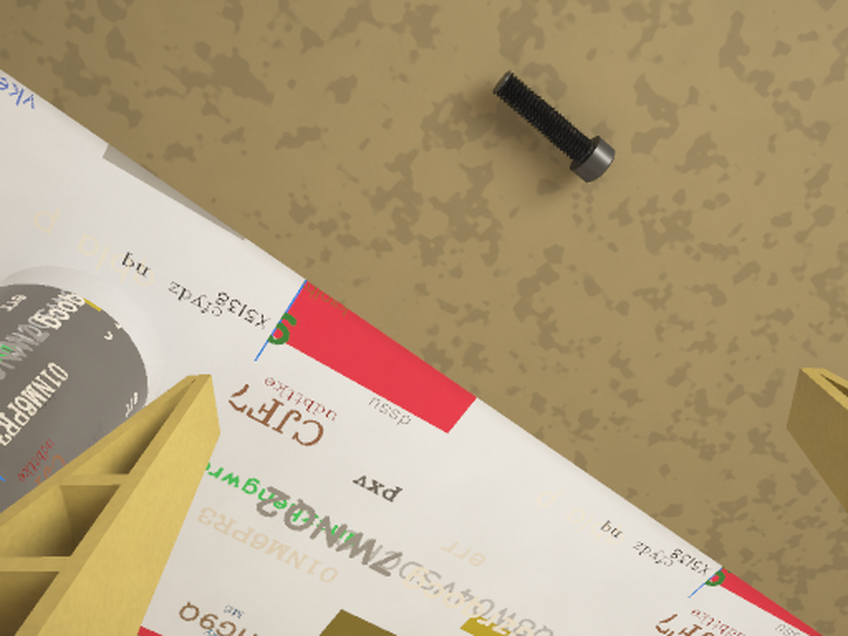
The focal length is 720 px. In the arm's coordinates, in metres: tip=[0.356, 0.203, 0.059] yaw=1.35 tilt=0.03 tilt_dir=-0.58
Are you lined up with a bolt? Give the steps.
Bolt: at (557, 128)
Where the gripper would land: (468, 177)
Offset right in the picture ≈ 0.025 m
Offset up in the picture ≈ 0.017 m
Picture right, in the arm's axes = (cos(yaw), sin(yaw)) = (cos(1.35), sin(1.35)) = (0.219, 0.976)
Picture up, in the arm's axes = (-sin(yaw), cos(yaw)) = (-0.976, 0.219)
Move = offset right × picture right + offset up × picture up = 0.025 × (0.219, 0.976) + 0.017 × (-0.976, 0.219) = (-0.011, 0.028) m
Target = tip + move = (0.356, 0.203) + (-0.011, 0.028) = (0.345, 0.231) m
Length of the move = √((-0.011)² + 0.028²) = 0.030 m
Lined up (within 0.02 m)? 0.030 ≥ 0.02, so no
